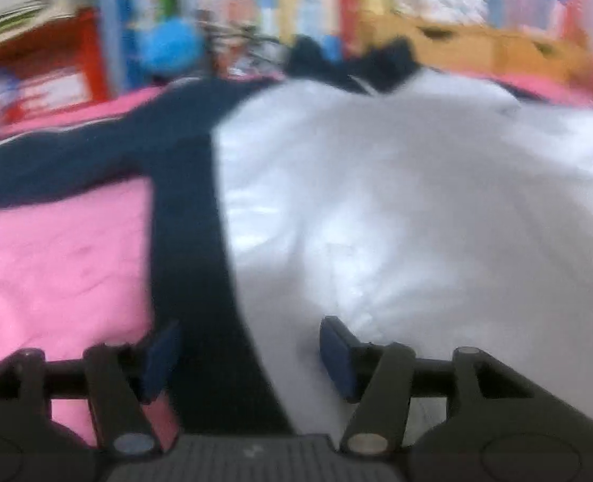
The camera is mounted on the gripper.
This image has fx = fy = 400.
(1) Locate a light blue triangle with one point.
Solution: Can't see any light blue triangle.
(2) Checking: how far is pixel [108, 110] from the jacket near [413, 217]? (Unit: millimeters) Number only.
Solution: 389
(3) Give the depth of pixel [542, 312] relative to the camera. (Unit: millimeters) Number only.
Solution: 167
